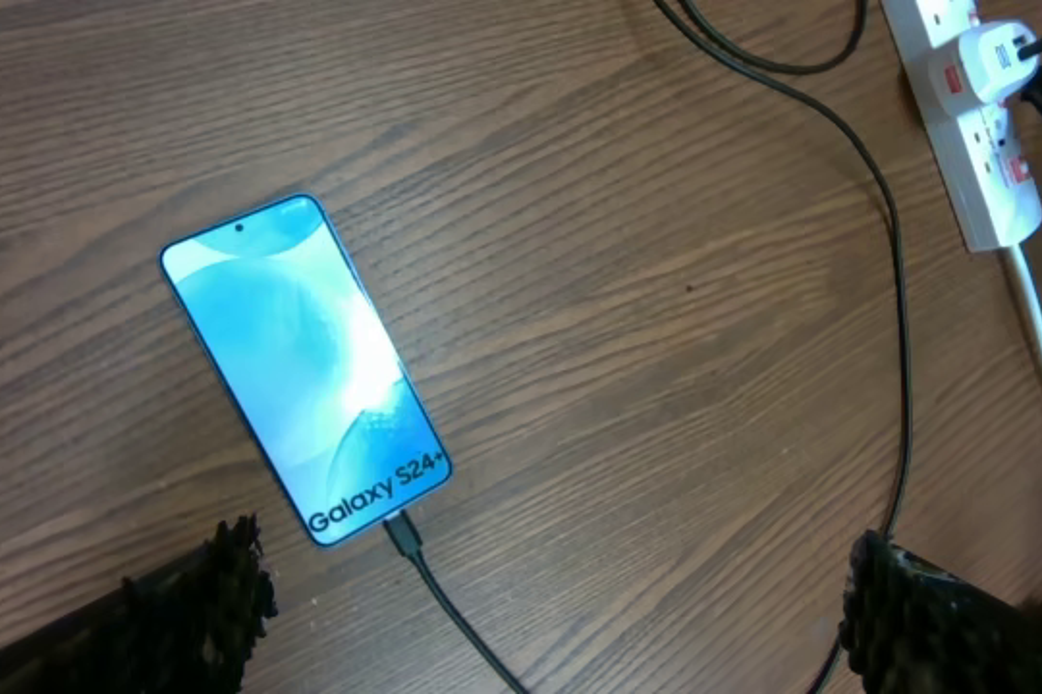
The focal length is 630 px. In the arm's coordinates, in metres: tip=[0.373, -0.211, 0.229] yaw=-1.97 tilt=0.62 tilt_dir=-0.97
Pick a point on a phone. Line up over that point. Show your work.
Phone: pixel (290, 328)
Spot straight below the gripper: (389, 441)
Gap right in the picture ≈ -0.047 m
Gap up in the picture ≈ 0.054 m
Picture right, in the arm's axes = (cos(yaw), sin(yaw)) = (cos(-1.97), sin(-1.97)) = (-0.389, -0.921)
Picture up, in the arm's axes = (-sin(yaw), cos(yaw)) = (0.921, -0.389)
Move = gap right × picture right + gap up × picture up = -0.047 × (-0.389, -0.921) + 0.054 × (0.921, -0.389) = (0.068, 0.022) m
Goal = tip + move = (0.373, -0.211) + (0.068, 0.022) = (0.441, -0.189) m
Distance to move = √(0.068² + 0.022²) = 0.071 m
Lined up before the move (within 0.02 m)? 0.071 ≥ 0.02, so no
